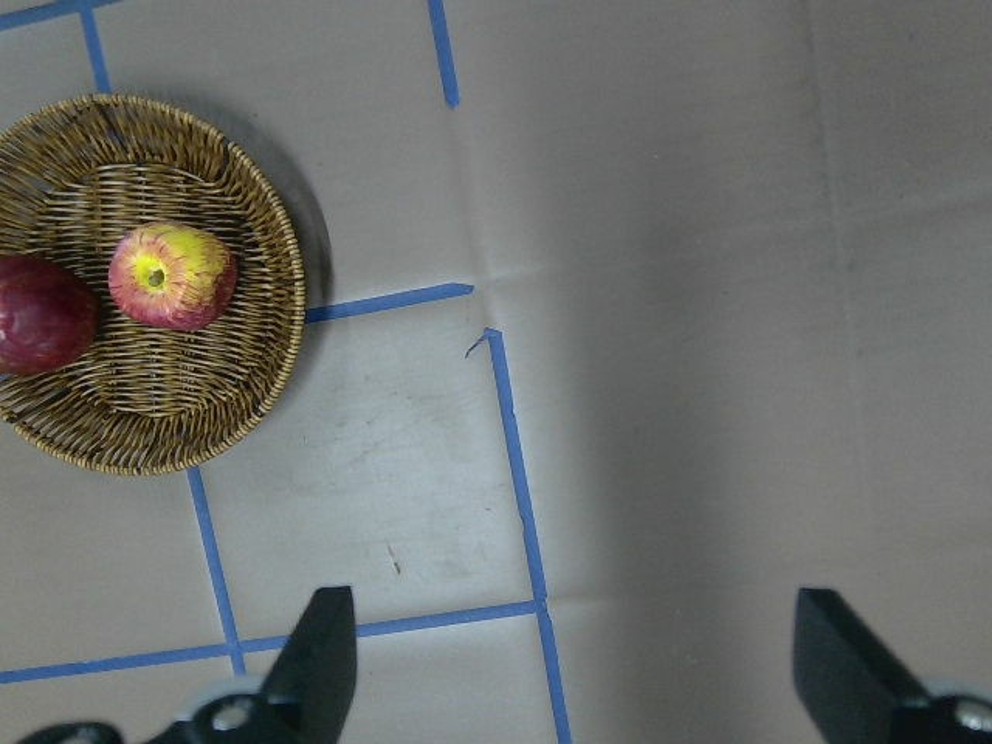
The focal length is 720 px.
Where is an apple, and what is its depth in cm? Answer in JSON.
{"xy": [174, 275], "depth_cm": 44.7}
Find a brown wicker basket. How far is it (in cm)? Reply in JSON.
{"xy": [152, 402], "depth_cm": 52.1}
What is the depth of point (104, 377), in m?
0.52
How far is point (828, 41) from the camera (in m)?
0.47
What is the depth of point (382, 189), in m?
0.50
